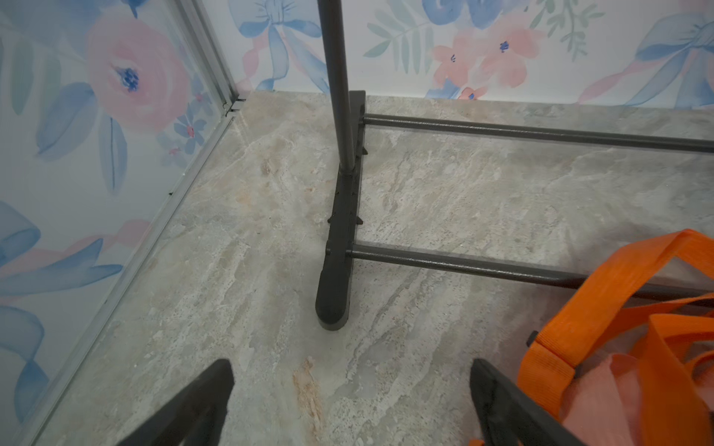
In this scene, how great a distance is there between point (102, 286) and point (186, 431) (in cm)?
33.9

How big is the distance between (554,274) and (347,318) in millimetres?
186

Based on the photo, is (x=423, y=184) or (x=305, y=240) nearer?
(x=305, y=240)

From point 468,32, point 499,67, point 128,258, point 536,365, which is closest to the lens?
point 536,365

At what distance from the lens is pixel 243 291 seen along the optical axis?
24.3 cm

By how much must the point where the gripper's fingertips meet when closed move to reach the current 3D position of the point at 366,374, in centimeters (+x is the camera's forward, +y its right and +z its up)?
(10.7, 1.2, -6.1)

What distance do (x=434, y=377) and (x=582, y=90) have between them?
17.93 inches

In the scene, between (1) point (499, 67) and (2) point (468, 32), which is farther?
(1) point (499, 67)

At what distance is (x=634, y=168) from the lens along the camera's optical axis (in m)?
0.298

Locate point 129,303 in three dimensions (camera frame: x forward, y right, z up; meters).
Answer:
(0.244, -0.218, -0.070)

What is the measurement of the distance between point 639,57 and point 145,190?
0.689 m

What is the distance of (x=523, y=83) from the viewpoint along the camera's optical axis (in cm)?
38.2

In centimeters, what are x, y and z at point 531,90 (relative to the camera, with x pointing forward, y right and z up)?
(38.9, 28.0, 19.9)

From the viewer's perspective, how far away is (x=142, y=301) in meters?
0.244

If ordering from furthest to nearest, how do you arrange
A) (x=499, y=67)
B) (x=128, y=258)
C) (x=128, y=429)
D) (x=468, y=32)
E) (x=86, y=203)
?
(x=499, y=67)
(x=468, y=32)
(x=128, y=258)
(x=86, y=203)
(x=128, y=429)

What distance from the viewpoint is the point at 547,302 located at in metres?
0.223

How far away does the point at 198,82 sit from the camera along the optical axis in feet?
1.285

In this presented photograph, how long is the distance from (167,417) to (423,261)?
204 millimetres

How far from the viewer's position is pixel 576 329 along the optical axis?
0.176 meters

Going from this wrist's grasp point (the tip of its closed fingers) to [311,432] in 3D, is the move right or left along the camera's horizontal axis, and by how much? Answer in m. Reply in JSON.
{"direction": "left", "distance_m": 0.030}

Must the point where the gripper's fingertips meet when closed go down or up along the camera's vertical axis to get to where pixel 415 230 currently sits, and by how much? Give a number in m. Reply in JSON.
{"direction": "up", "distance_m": 0.047}

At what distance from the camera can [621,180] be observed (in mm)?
290

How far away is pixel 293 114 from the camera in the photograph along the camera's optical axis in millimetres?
383

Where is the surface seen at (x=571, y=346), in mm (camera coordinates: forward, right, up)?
(169, 149, -76)

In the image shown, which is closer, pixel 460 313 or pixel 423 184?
pixel 460 313

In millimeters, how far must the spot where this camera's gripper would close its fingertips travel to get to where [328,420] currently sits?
128

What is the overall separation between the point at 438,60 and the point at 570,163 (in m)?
0.223
